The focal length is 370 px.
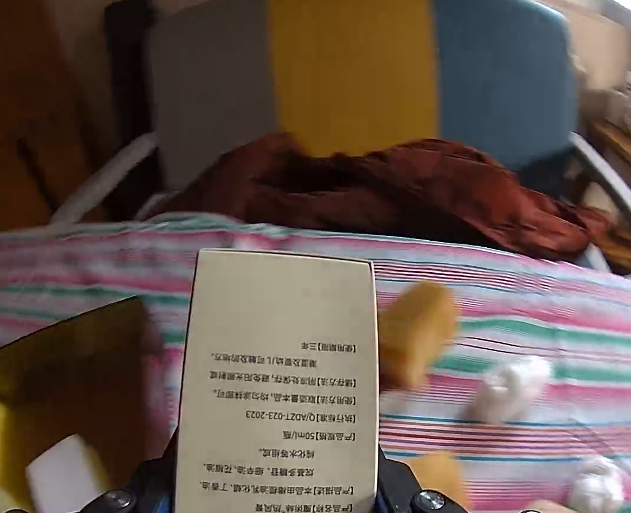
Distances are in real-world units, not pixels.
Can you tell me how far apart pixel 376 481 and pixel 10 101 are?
138.6 cm

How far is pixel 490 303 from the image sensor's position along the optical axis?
0.330 m

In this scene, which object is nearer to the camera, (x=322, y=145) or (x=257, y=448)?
(x=257, y=448)

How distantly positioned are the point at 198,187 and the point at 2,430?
45.8 cm

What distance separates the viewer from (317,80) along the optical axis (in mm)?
806

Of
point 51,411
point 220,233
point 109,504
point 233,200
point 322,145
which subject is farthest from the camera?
point 322,145

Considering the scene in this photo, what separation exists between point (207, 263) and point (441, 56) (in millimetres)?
841

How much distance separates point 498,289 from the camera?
1.130 feet

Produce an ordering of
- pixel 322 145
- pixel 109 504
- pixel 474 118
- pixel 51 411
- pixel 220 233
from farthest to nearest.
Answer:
pixel 322 145, pixel 474 118, pixel 220 233, pixel 51 411, pixel 109 504

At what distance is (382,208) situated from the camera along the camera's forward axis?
19.45 inches

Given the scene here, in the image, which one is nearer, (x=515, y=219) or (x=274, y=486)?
(x=274, y=486)

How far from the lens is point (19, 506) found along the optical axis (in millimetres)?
180

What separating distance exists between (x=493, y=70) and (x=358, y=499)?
0.903 metres

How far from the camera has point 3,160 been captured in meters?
0.825

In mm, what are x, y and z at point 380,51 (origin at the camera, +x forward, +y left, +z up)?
(744, -160, 482)

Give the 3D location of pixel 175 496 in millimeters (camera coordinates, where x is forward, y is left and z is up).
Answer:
(69, 33, -57)

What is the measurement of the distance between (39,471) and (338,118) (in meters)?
0.866

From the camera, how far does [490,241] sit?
0.430 metres

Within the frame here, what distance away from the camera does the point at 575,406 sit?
23.8cm

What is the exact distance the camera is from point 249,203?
549 millimetres

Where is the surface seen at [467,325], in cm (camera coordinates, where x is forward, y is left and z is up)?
(31.1, -14.1, -5.7)

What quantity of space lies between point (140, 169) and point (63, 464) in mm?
965
